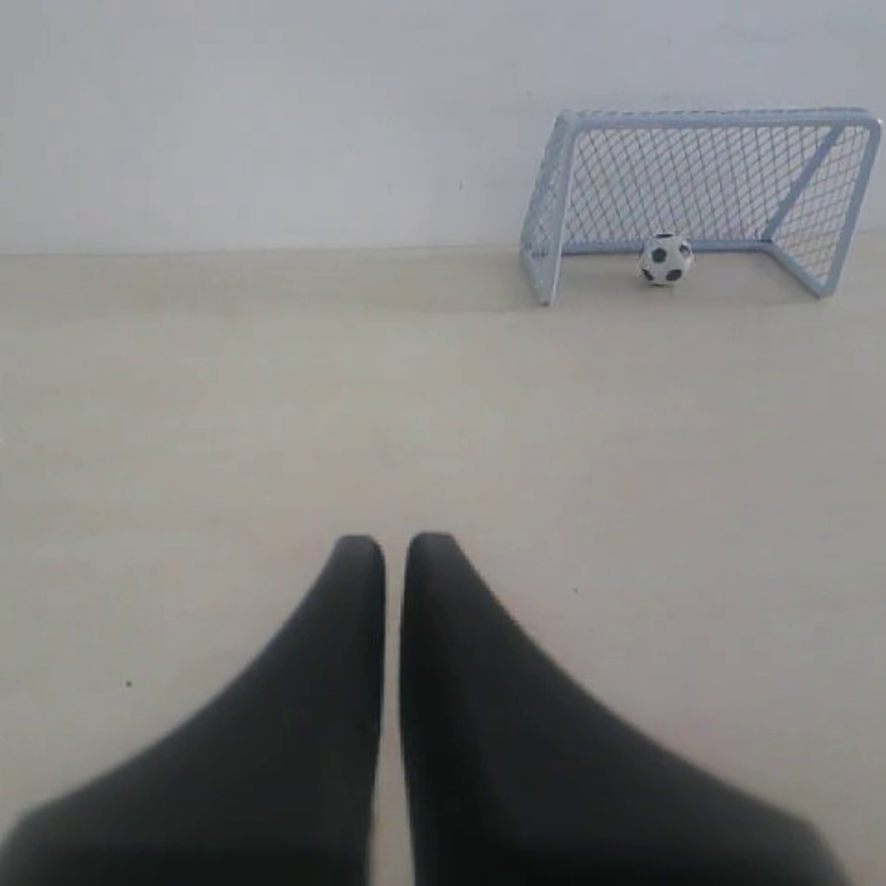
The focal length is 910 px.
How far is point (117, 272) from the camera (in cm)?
66.5
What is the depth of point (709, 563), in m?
0.41
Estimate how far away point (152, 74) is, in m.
0.62
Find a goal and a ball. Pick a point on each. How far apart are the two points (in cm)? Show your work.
Goal: pixel (706, 120), depth ≈ 61.1 cm
Ball: pixel (661, 257), depth ≈ 63.5 cm
Difference across the image ≈ 8.9 cm
Depth difference = 63.5 − 61.1 = 2.4 cm
Total distance = √(difference across the image² + depth difference²) = √(8.9² + 2.4²) = 9.2 cm
